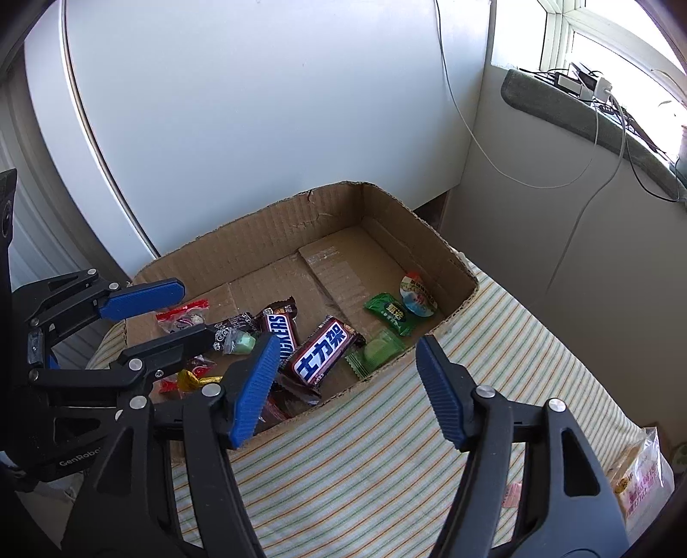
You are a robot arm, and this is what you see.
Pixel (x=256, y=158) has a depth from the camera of 24.9 centimetres.
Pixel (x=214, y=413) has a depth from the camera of 6.5 centimetres.
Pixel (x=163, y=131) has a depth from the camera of 16.4 centimetres.
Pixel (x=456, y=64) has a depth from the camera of 31.6 centimetres.
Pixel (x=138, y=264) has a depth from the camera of 21.3 centimetres.
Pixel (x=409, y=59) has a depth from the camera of 26.8 centimetres.
